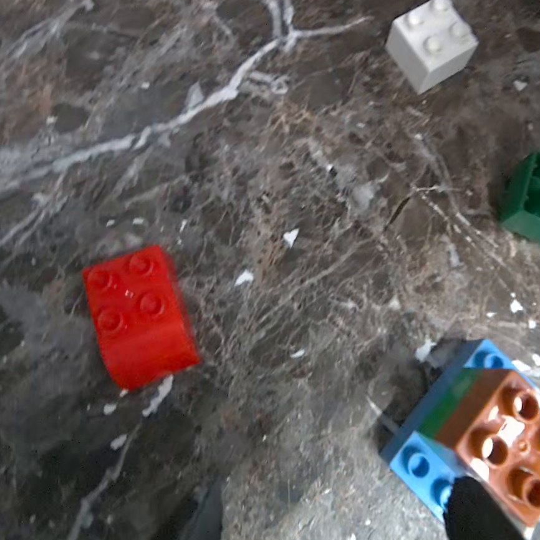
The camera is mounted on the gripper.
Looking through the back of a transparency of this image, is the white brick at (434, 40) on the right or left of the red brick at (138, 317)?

left

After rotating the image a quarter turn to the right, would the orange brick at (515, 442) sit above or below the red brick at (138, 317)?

below

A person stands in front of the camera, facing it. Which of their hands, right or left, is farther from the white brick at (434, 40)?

right

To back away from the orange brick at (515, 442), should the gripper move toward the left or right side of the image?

left

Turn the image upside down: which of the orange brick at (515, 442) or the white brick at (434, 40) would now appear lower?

the white brick

